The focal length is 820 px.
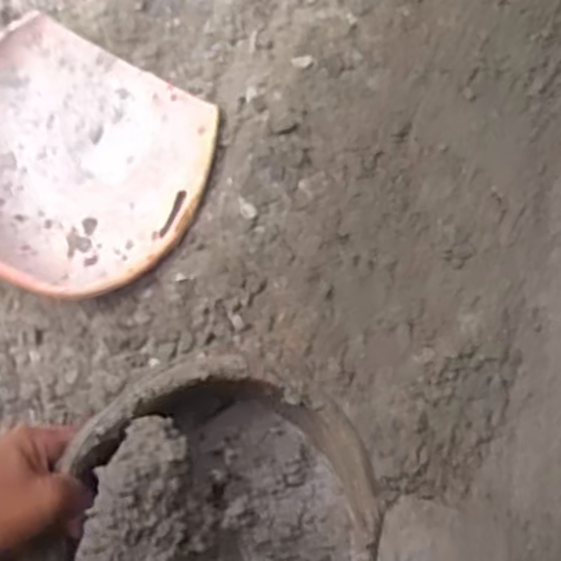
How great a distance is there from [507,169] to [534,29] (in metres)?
0.253

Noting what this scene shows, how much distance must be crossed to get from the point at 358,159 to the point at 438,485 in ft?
1.657

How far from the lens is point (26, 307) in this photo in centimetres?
135.9

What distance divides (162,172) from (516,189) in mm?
565

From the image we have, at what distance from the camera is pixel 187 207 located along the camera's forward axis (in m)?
1.312

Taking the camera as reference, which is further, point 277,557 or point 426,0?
point 426,0

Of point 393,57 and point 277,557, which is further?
point 393,57

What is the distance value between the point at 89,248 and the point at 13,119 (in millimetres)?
233

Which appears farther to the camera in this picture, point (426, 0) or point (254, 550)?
point (426, 0)

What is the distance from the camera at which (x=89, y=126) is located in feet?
4.531

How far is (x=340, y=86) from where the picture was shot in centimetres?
124.8

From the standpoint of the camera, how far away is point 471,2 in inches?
50.90

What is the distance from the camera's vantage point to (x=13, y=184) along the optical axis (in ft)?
4.515

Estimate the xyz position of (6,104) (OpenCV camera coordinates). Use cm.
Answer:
(-43.1, -28.2, 137.2)

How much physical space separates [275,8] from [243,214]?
351 millimetres

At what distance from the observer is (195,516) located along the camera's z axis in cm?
45.7

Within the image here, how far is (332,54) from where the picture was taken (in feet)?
4.093

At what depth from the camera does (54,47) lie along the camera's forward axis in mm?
1359

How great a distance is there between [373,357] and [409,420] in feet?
0.356

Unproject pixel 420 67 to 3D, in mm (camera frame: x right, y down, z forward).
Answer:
(221, -336, 1262)

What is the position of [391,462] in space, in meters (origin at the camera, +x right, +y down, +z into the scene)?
(0.167, 0.269, 1.204)
